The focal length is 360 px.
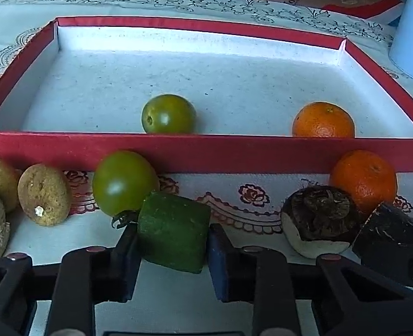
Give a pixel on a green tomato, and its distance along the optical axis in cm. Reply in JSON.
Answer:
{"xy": [125, 183], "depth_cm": 16.7}

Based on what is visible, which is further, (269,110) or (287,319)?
(269,110)

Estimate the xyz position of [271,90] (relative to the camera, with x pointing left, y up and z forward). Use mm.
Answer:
(-58, 67, 310)

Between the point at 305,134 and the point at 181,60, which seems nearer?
the point at 305,134

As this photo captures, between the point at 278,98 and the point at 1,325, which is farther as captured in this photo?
the point at 278,98

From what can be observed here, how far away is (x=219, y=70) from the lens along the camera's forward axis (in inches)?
12.87

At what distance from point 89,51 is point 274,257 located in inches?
11.76

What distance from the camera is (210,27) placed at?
34.2 centimetres

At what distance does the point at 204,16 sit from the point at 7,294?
468 mm

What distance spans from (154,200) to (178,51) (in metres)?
0.238

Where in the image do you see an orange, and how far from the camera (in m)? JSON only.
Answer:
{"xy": [323, 120], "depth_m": 0.222}

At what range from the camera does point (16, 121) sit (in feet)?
0.724

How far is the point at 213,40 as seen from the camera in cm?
34.8

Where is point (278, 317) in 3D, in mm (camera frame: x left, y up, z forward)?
(-15, -31, 70)

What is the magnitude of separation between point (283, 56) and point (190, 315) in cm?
30.1

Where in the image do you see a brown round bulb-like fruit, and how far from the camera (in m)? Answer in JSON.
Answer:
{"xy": [320, 221], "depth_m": 0.171}

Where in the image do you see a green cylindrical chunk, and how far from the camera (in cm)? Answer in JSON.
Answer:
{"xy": [175, 233], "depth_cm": 14.0}

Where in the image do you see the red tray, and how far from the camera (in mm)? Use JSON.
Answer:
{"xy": [225, 154], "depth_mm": 204}

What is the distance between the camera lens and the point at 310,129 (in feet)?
0.733

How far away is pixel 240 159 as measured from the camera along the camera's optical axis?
0.683ft

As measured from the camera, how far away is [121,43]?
33.3 cm

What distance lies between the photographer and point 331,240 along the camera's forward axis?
0.165 m
